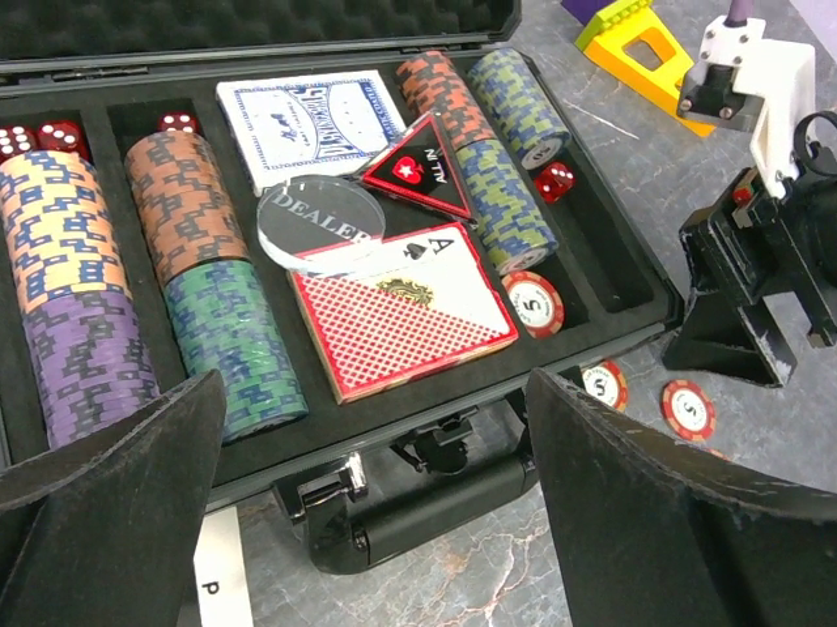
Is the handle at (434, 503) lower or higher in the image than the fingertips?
lower
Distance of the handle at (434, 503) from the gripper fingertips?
0.136 m
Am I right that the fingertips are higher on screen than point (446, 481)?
yes
